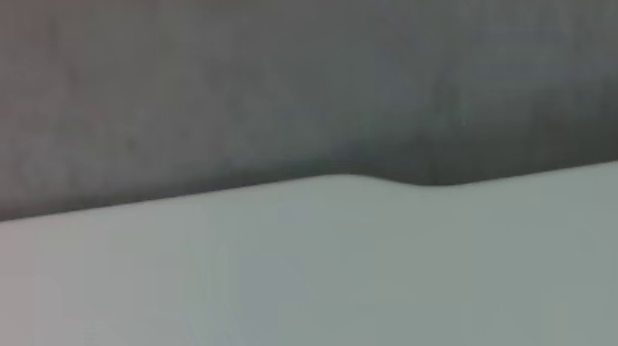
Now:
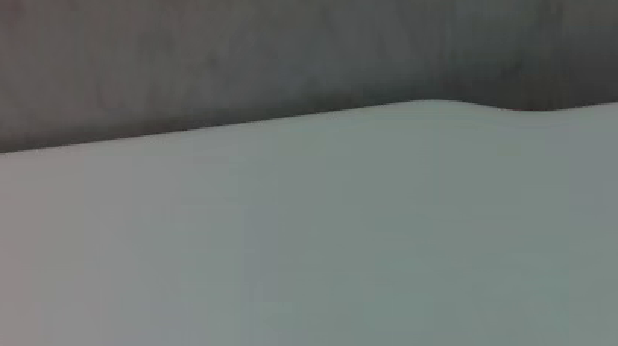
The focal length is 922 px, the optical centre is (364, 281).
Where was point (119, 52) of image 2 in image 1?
[39, 136]
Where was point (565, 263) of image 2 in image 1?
[451, 339]
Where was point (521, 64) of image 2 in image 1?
[422, 142]
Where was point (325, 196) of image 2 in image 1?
[234, 275]
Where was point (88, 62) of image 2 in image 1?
[9, 146]
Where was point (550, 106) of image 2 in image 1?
[451, 179]
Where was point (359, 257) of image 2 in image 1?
[263, 335]
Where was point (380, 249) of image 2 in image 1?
[283, 327]
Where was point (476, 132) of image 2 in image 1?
[376, 211]
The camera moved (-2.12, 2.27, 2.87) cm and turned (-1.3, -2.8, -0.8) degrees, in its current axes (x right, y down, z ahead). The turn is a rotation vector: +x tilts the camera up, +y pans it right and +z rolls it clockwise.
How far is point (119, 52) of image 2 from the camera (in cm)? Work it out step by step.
Match in image 1: (39, 136)
Lens distortion: small
With the camera's turn undone = (39, 136) rotated by (1.3, 2.8, 0.8) degrees = (90, 113)
Shift in y = 113 − 52 = 61 px
Pixels from centre = 113 − 281 = -168 px
Depth = (focal length × move down − pixels from centre × move ahead) ÷ shift = (922 × 2.27 − (-168) × 2.87) ÷ 61 = (2092.94 − (-482.16)) ÷ 61 = 2575.1 ÷ 61 = 42.2 cm
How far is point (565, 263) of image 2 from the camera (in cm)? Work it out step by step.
Match in image 1: (451, 339)
Lens distortion: small
With the camera's turn undone = (451, 339) rotated by (1.3, 2.8, 0.8) degrees = (496, 320)
Shift in x = 496 − 565 = -69 px
Pixels from centre = 496 − 364 = 132 px
Depth = (focal length × move right − pixels from centre × move ahead) ÷ shift = (922 × (-2.12) − 132 × 2.87) ÷ (-69) = (-1954.64 − 378.84) ÷ (-69) = -2333.48 ÷ (-69) = 33.8 cm
